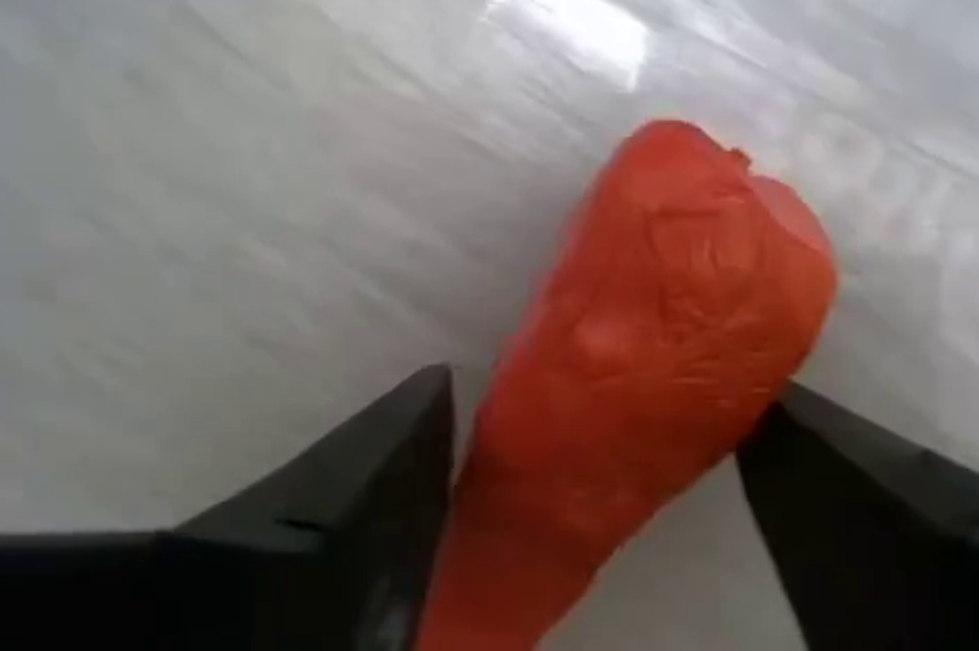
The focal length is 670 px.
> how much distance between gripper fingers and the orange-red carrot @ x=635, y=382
0.028m
